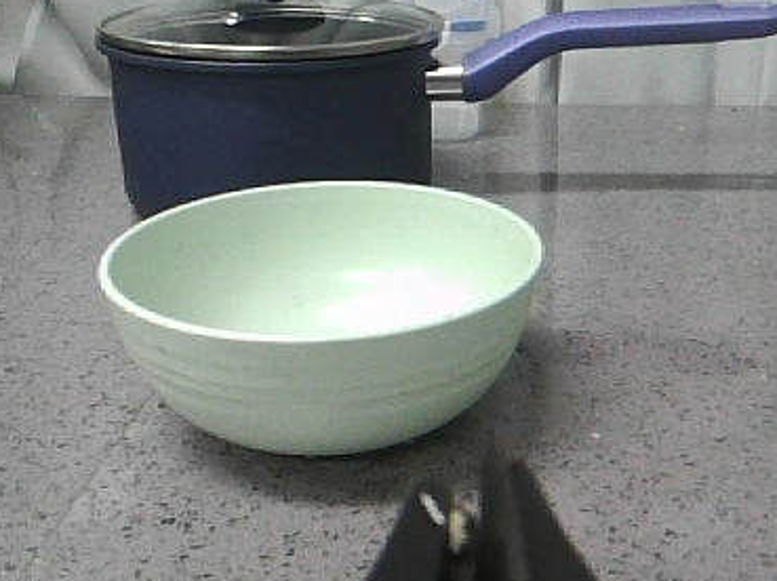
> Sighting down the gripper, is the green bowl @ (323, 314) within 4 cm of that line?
nope
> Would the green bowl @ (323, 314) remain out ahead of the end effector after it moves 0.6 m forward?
nope
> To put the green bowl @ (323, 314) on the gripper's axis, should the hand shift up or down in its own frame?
down
